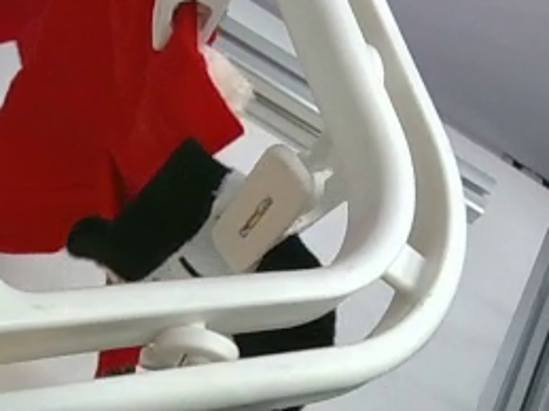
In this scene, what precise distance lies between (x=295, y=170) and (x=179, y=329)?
0.182ft

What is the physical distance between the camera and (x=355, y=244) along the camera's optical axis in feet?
0.464

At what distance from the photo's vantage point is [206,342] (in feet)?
0.370

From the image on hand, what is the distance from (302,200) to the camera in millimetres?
156

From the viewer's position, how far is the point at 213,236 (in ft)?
0.585

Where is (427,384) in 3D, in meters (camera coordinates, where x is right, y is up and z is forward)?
(0.103, -0.123, 0.572)

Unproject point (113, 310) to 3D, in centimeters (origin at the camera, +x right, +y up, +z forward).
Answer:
(-2.1, -1.4, 10.5)

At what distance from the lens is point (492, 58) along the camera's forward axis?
0.727 metres

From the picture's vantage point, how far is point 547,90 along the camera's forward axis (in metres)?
0.728

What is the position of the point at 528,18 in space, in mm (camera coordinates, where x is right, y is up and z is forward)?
(197, 145, 691)

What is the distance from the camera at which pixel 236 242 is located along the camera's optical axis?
0.171 meters

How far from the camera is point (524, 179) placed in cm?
71.7

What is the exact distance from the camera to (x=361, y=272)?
0.135 metres
